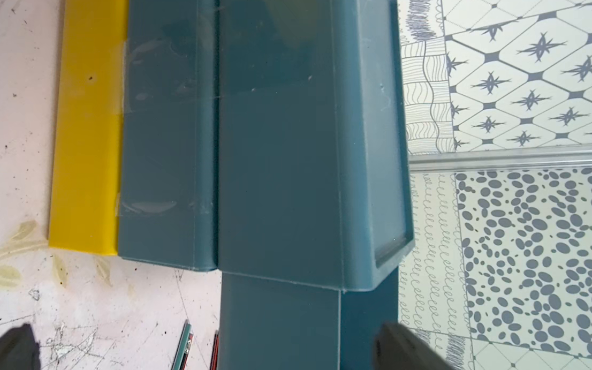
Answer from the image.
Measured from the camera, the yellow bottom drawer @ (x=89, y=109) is 0.221 m away.
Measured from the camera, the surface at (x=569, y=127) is 0.802 m away.
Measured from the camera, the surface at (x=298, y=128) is 0.170 m away.
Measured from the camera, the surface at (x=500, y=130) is 0.826 m away.
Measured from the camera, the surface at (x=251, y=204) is 0.177 m away.
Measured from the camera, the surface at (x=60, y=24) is 0.246 m away.
